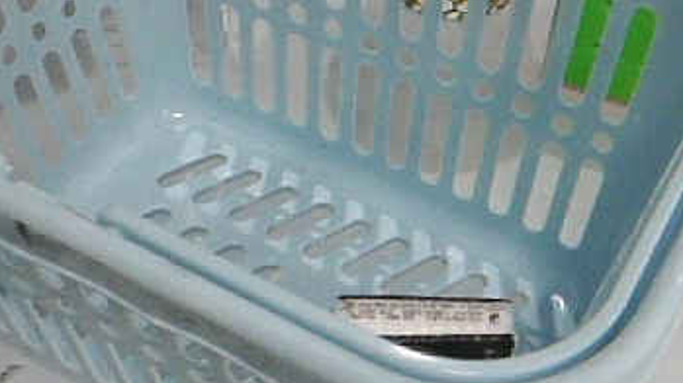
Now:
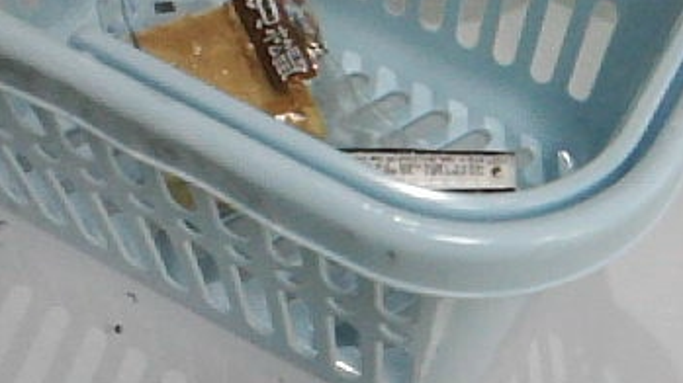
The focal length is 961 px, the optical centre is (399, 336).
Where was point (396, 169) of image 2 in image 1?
[399, 315]
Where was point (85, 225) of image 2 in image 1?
[97, 370]
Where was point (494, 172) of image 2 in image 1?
[492, 319]
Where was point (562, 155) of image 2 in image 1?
[556, 298]
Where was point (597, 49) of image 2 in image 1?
[587, 201]
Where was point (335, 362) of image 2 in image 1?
out of view
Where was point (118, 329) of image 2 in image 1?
out of view
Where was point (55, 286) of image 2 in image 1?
out of view
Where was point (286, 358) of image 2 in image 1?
out of view
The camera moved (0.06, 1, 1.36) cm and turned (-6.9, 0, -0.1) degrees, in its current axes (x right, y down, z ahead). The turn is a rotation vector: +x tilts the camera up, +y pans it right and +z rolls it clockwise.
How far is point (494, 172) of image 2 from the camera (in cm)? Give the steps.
Match in image 1: (492, 319)
Lens distortion: small
Corrected for the turn = (492, 319) rotated by (6.9, 0, 0.1) degrees = (493, 203)
Parallax in y = 203 - 172 = 31 px
Pixels from centre = 203 - 336 = -133 px
Depth = (focal length * move down - pixels from centre * move ahead) / parallax = (961 * 1 - (-133) * 1.36) / 31 = (961 - (-180.88)) / 31 = 1141.88 / 31 = 36.8 cm
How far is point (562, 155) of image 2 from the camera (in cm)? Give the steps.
Match in image 1: (556, 298)
Lens distortion: small
Corrected for the turn = (556, 298) rotated by (6.9, 0, 0.1) degrees = (558, 181)
Parallax in y = 181 - 155 = 26 px
Pixels from centre = 181 - 336 = -155 px
Depth = (focal length * move down - pixels from centre * move ahead) / parallax = (961 * 1 - (-155) * 1.36) / 26 = (961 - (-210.8)) / 26 = 1171.8 / 26 = 45.1 cm
